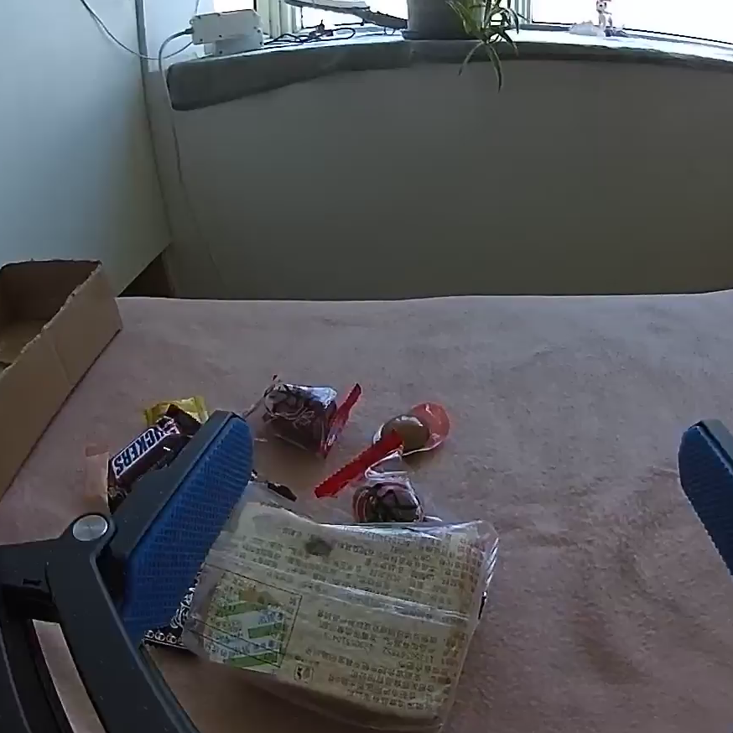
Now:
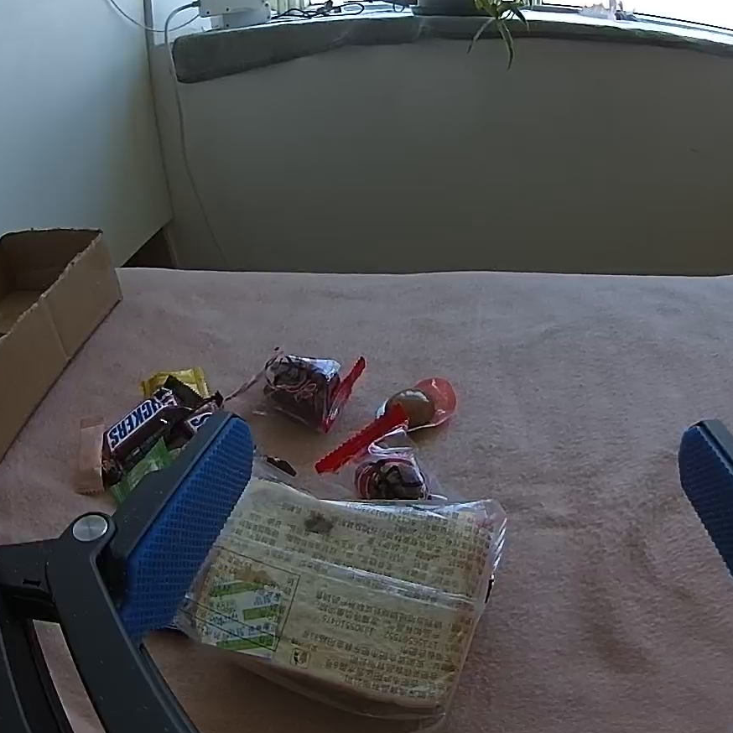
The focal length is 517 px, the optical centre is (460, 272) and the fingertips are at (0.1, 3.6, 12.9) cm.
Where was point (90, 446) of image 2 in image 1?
[96, 473]
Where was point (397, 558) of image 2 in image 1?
[393, 577]
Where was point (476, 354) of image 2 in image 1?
[470, 378]
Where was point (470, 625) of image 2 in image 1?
[464, 640]
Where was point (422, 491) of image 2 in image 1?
[418, 514]
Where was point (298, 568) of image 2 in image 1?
[300, 588]
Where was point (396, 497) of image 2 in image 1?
[392, 520]
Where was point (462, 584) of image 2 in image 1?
[456, 601]
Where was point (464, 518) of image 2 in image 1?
[456, 539]
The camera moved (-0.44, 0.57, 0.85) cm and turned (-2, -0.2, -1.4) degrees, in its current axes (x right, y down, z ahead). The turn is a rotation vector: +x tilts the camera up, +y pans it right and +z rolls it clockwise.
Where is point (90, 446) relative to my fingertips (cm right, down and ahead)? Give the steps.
Same point in image 1: (96, 473)
Lens distortion: too large to triangulate
Depth ≈ 22.8 cm
Right of the camera ≈ -21.2 cm
Down from the camera ≈ 10.0 cm
From the fingertips = (right, down, depth) - fingertips = (-21.2, 10.0, 22.8) - (0.1, 3.6, 12.9) = (-21.3, 6.4, 9.9) cm
Is that point where the fingertips would close? no
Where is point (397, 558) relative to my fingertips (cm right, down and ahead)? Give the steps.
Same point in image 1: (393, 577)
Lens distortion: too large to triangulate
Depth ≈ 16.0 cm
Right of the camera ≈ -2.2 cm
Down from the camera ≈ 10.0 cm
From the fingertips = (right, down, depth) - fingertips = (-2.2, 10.0, 16.0) - (0.1, 3.6, 12.9) = (-2.3, 6.4, 3.1) cm
Is that point where the fingertips would close? no
